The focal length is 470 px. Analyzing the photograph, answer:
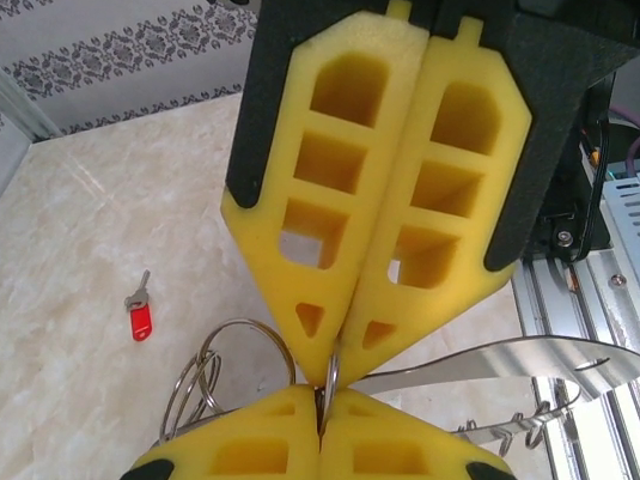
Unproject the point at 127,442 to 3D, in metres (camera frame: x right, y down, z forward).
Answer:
(-0.170, 0.178, 0.411)

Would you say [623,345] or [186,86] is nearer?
[623,345]

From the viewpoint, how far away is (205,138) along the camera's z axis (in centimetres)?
64.8

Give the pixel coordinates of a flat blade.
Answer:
(516, 362)

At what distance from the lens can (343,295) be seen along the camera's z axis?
0.08 m

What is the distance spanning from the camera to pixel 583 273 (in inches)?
14.78

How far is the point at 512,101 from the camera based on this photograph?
0.07m

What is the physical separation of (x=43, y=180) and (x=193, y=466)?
77.8cm

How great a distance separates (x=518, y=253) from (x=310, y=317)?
38 mm

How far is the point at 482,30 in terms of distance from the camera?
73 millimetres

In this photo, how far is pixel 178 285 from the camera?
501mm

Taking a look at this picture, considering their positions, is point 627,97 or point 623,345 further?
point 627,97

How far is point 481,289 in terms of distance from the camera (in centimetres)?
8.2

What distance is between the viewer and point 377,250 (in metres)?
0.08

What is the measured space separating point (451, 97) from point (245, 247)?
0.04m

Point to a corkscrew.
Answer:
(528, 421)

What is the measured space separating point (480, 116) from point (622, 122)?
458mm

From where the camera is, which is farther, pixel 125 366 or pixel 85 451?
pixel 125 366

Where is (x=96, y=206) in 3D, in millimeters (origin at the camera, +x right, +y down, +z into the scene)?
(-302, -45, 631)
